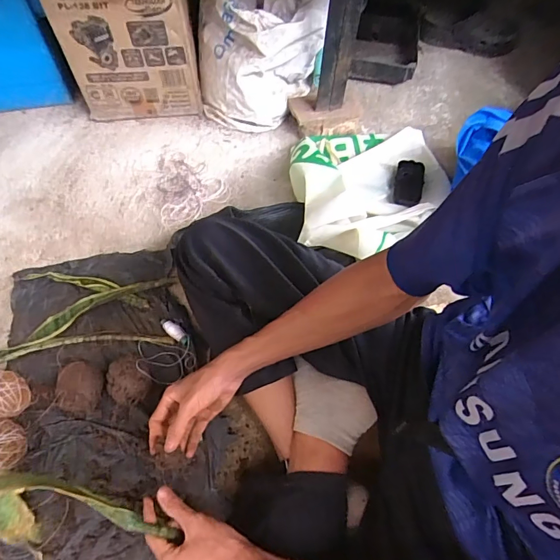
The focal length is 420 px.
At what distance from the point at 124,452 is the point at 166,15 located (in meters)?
0.73

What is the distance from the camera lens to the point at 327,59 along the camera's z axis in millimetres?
752

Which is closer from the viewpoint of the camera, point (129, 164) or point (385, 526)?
point (385, 526)

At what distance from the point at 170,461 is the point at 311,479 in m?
0.17

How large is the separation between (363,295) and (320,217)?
0.21 metres

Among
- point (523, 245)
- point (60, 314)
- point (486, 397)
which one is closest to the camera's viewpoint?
point (523, 245)

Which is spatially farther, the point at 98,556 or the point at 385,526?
the point at 98,556

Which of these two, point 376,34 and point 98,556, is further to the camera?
point 376,34

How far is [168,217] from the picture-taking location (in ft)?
2.59

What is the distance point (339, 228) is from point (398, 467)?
34.5 cm

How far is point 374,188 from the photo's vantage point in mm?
813

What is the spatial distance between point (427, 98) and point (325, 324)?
0.72 m

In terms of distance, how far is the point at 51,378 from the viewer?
0.64 meters

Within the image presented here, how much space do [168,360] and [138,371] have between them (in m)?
0.05

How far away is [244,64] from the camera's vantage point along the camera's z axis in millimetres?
786

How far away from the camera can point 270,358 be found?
52.8cm

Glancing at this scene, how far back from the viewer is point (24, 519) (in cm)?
50.3

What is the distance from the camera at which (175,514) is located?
1.493ft

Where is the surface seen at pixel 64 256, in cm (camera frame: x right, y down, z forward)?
(-39.3, -4.3, 76.0)

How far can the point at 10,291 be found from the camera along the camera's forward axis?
73.0 centimetres

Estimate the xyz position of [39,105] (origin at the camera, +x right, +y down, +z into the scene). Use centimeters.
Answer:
(-54.6, -39.7, 94.8)

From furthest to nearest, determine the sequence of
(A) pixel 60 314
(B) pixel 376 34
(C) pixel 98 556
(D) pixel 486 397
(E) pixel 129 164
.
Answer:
(B) pixel 376 34
(E) pixel 129 164
(A) pixel 60 314
(C) pixel 98 556
(D) pixel 486 397

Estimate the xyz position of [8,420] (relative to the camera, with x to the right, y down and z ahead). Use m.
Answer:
(-0.380, 0.196, 0.583)
